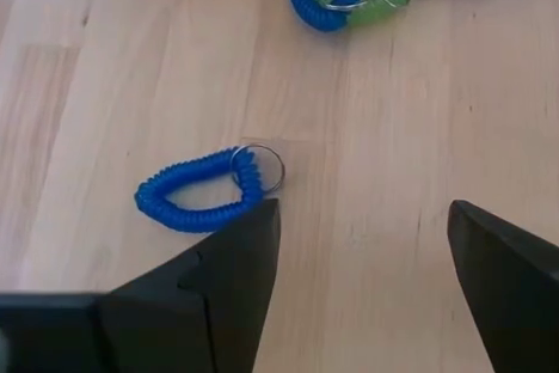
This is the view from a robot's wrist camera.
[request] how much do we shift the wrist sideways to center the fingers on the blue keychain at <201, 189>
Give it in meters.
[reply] left by 0.068
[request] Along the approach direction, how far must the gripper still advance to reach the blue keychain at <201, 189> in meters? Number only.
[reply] 0.063
